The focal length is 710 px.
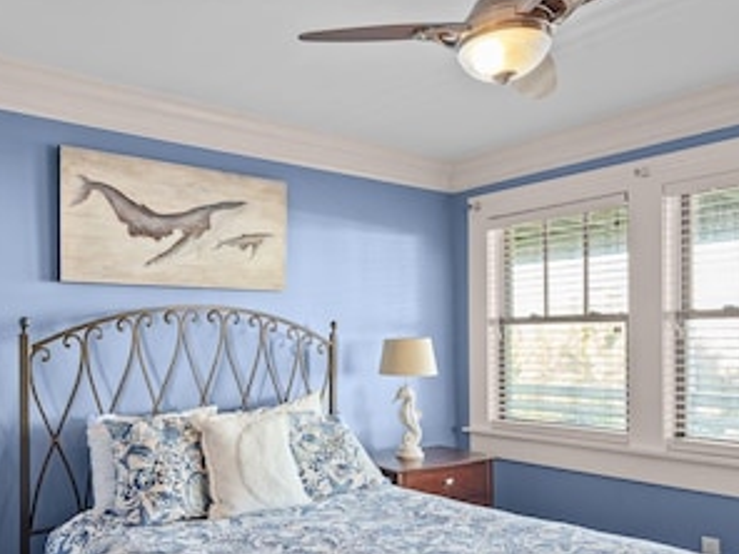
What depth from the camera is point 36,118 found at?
2.89 m

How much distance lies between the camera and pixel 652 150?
382cm

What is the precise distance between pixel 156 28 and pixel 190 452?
1.58 meters

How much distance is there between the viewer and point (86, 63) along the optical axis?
2801mm

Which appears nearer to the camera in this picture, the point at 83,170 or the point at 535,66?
the point at 535,66

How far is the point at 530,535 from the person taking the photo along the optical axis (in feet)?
8.25

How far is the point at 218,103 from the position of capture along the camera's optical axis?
3343 mm

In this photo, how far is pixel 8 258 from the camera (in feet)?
9.07

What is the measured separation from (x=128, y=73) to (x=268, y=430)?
1584 mm

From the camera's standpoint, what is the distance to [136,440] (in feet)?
8.51

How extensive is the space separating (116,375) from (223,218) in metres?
0.94

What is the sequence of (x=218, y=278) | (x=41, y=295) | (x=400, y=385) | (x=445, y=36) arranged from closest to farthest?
1. (x=445, y=36)
2. (x=41, y=295)
3. (x=218, y=278)
4. (x=400, y=385)

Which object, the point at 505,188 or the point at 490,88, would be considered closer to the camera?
the point at 490,88

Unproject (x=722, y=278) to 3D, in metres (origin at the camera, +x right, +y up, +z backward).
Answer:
(1.60, -0.03, -3.62)

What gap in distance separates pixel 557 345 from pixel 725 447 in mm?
1002

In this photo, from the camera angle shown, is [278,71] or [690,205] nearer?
[278,71]

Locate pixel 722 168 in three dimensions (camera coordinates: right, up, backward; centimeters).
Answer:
(155, 47, -357)

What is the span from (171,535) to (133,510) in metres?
0.23

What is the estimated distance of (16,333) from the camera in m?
2.74

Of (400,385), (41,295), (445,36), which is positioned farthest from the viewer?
(400,385)

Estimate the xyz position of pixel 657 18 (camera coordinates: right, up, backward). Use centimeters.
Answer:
(96, 87, -273)

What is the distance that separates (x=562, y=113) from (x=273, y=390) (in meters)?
1.98

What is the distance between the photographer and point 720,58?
3.16 metres
